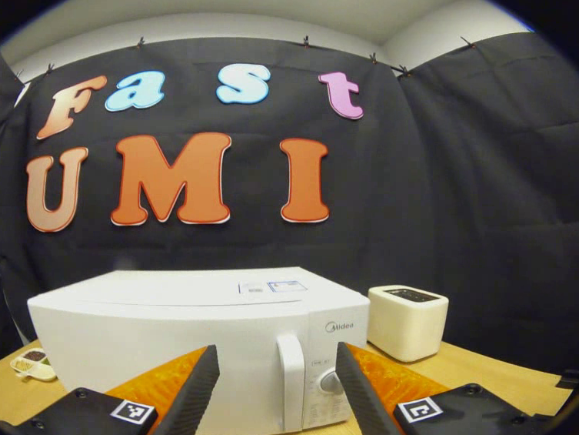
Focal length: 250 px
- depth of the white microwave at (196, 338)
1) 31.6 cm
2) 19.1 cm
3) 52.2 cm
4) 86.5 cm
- 2)
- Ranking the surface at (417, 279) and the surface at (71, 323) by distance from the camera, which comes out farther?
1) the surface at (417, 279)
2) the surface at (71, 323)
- 1)
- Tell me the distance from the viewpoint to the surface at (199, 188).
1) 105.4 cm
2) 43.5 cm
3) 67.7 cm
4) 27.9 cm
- 3)
